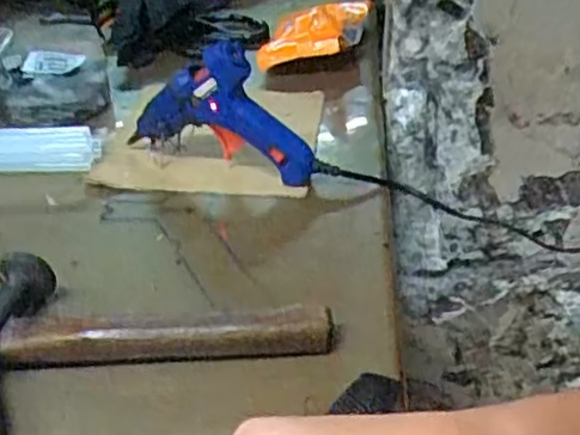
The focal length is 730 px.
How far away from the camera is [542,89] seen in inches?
19.70

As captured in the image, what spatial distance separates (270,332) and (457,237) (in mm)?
261

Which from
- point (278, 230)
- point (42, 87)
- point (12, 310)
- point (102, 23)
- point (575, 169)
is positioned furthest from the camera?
point (102, 23)

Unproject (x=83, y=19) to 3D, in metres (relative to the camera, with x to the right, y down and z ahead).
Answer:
(-0.231, -0.221, 0.806)

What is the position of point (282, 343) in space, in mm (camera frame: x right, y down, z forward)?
(-4, 64, 371)

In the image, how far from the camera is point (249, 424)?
0.214m

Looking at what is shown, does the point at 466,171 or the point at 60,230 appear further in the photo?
the point at 466,171

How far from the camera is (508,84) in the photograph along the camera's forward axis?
50.0 centimetres

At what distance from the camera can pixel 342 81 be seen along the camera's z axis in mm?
685

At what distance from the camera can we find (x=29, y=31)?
0.844 meters

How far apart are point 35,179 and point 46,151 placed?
2.3cm

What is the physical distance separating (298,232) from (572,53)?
0.216 m

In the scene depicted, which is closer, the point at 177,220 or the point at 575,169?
the point at 177,220

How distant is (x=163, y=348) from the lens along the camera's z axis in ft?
1.212

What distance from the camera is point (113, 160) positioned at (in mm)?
549

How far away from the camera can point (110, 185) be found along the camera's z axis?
1.719 feet

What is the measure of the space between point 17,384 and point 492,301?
0.398 metres

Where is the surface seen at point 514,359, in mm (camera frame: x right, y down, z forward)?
(199, 126, 652)

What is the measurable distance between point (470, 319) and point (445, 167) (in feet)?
0.469

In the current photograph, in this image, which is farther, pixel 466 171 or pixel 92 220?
pixel 466 171

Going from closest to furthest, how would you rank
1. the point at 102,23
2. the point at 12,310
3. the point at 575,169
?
the point at 12,310 → the point at 575,169 → the point at 102,23

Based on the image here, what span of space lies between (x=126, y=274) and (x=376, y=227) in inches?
6.27

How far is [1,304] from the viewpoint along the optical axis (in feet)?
1.258
